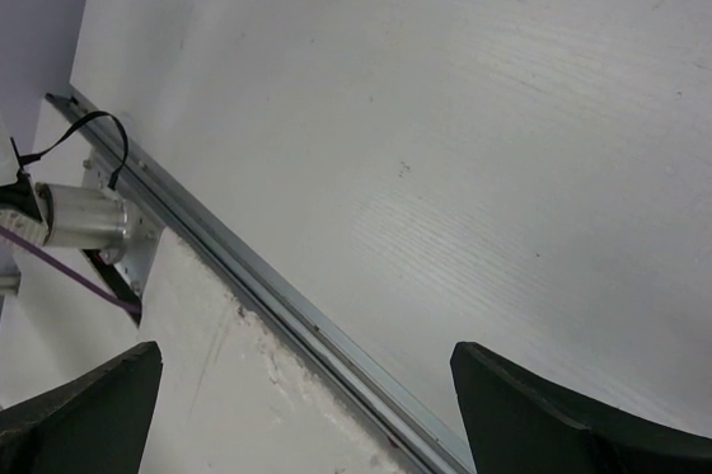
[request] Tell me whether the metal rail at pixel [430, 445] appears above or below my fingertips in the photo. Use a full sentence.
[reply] The metal rail at pixel [430, 445] appears below the fingertips in the photo.
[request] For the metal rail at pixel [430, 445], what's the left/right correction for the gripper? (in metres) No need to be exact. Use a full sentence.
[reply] The lateral offset of the metal rail at pixel [430, 445] from the gripper fingertips is 0.07 m right.
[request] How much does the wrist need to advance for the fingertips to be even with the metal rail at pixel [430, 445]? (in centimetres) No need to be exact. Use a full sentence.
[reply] To be level with the metal rail at pixel [430, 445], the gripper must still advance 4 cm.
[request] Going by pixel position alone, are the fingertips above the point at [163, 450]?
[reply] Yes.
